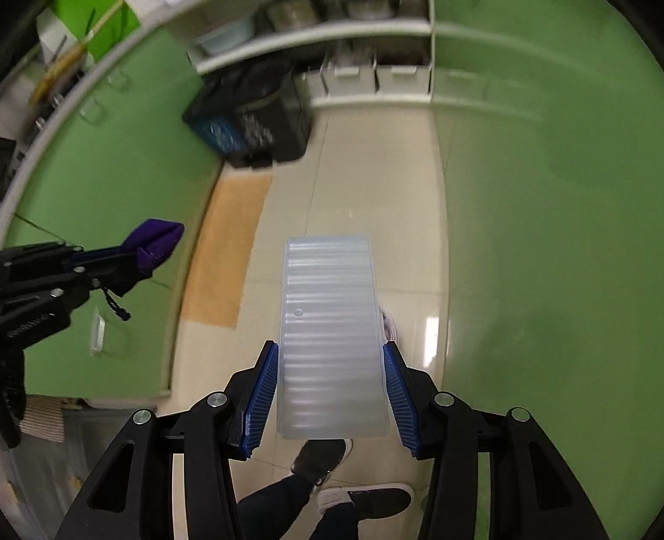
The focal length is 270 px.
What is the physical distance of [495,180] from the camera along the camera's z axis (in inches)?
12.78

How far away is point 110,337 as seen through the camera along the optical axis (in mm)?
570

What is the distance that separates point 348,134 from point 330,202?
349mm

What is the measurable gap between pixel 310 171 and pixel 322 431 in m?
0.974

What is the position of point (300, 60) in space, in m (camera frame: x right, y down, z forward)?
(-0.134, -0.899, 0.860)

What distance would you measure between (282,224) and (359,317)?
82.5 cm

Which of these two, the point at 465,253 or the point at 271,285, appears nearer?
the point at 465,253

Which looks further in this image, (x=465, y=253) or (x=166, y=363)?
(x=166, y=363)

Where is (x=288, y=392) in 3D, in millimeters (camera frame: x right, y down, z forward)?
(-20, 54, 108)

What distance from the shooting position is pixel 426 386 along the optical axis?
0.079 meters

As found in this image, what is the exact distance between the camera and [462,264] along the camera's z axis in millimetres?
553

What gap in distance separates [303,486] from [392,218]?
0.841 m

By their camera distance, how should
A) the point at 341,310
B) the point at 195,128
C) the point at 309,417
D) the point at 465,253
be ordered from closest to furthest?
the point at 309,417 → the point at 341,310 → the point at 465,253 → the point at 195,128

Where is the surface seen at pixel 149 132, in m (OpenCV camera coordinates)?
(-0.611, -0.475, 0.639)

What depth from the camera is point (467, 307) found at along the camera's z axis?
48.4cm

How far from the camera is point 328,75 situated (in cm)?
83.8

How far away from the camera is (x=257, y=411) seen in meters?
0.074

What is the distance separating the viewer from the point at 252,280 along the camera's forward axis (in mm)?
862

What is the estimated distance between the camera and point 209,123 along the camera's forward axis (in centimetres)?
76.9

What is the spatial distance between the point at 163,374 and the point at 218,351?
0.892ft

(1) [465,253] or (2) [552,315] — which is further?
(1) [465,253]

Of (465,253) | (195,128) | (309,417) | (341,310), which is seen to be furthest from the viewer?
(195,128)

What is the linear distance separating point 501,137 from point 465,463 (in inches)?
15.37
